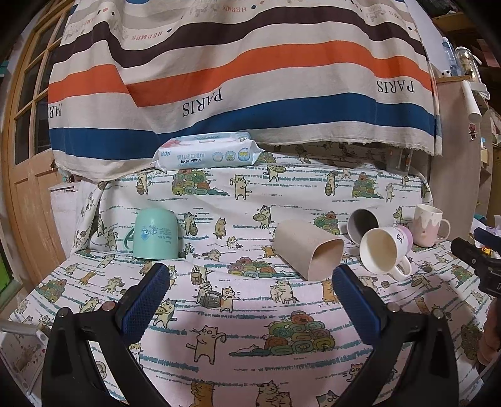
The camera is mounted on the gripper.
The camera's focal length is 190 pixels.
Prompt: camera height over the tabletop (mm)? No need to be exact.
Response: 185 mm

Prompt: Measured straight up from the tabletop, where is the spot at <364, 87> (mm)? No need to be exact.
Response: 347 mm

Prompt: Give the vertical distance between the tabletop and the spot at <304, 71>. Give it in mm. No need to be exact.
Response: 373 mm

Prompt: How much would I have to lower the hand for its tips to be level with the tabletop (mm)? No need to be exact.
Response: 111 mm

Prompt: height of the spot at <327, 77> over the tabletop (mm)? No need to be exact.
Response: 362 mm

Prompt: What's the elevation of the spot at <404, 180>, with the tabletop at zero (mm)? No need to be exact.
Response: 131 mm

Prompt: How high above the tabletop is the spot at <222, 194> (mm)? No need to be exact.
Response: 96 mm

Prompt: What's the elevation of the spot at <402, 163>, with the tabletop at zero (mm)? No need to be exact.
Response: 180 mm

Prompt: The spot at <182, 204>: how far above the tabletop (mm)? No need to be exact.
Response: 79 mm

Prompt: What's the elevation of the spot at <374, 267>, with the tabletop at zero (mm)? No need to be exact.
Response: 0 mm

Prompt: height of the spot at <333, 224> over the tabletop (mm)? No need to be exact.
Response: 18 mm

